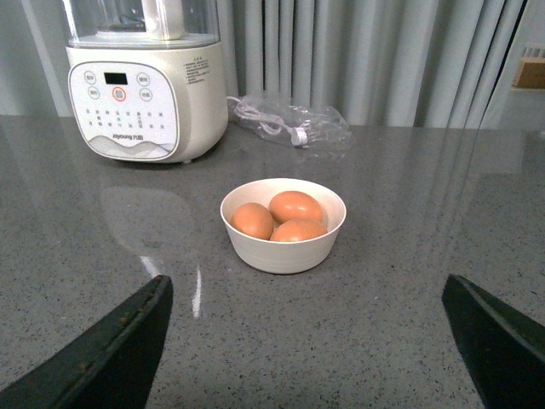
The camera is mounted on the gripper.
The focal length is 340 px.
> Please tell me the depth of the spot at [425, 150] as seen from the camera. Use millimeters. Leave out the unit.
587
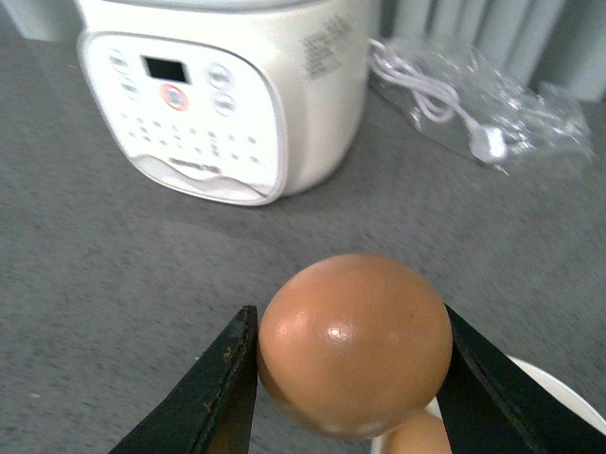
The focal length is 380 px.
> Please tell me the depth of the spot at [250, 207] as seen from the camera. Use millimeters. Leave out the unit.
337
